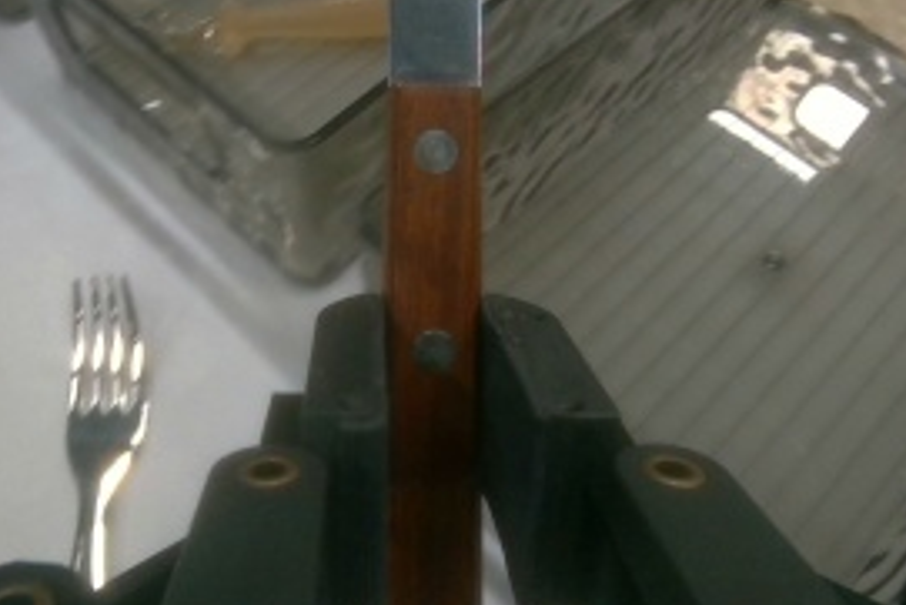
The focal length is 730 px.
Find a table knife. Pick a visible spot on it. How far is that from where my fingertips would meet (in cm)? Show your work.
Where the fingertips would meet: at (424, 346), depth: about 11.2 cm
Table knife: at (432, 205), depth: about 8.4 cm
Ahead = object depth - fingertip depth = 8.4 - 11.2 = -2.8 cm
Right of the fingertips: about -0.1 cm
Down from the fingertips: about -1.8 cm
Distance = sqrt(ahead^2 + right^2 + down^2) = sqrt((-2.8)^2 + (-0.1)^2 + (-1.8)^2) = 3.3 cm
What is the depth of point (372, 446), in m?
0.069
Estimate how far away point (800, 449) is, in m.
0.224
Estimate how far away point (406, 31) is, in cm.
8.6
